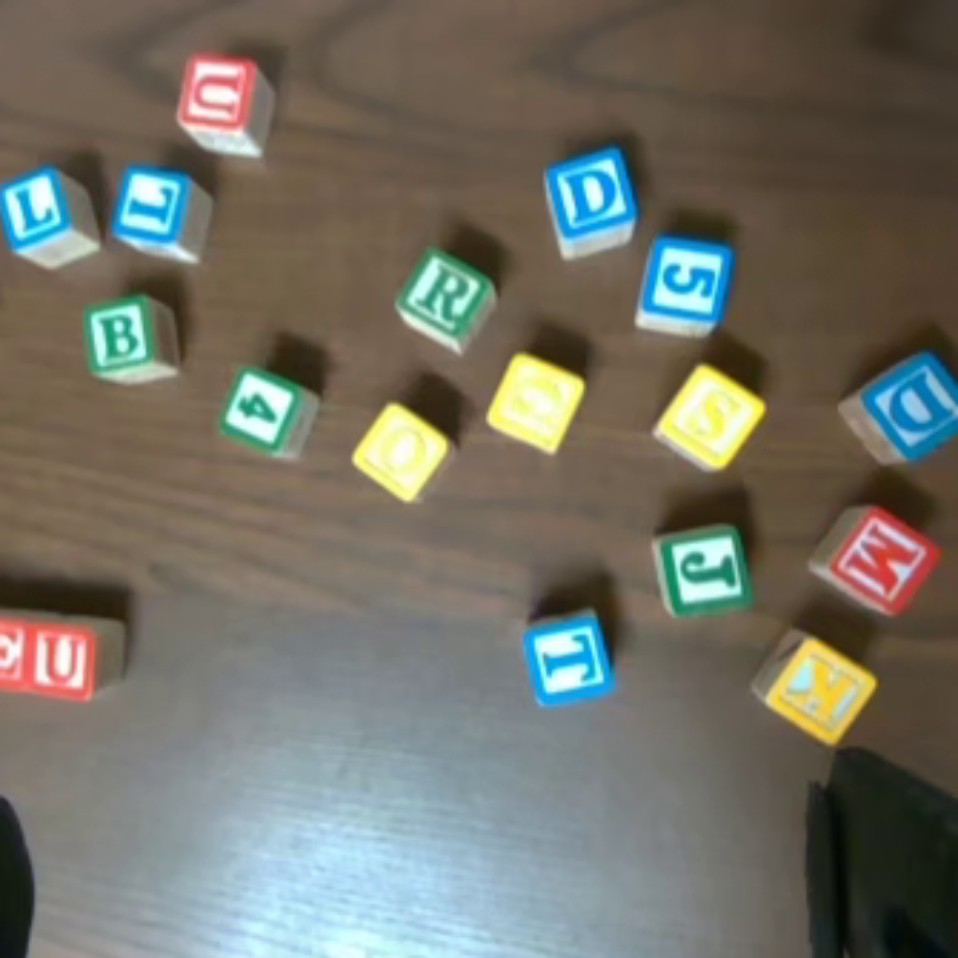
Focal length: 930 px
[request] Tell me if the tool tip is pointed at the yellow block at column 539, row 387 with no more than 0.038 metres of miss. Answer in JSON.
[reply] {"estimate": false}
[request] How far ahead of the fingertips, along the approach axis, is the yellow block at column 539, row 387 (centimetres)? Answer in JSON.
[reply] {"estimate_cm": 28.0}
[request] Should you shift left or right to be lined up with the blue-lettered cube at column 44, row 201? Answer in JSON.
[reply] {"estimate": "left"}
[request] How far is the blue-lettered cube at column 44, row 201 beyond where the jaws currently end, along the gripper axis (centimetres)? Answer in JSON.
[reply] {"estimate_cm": 35.0}
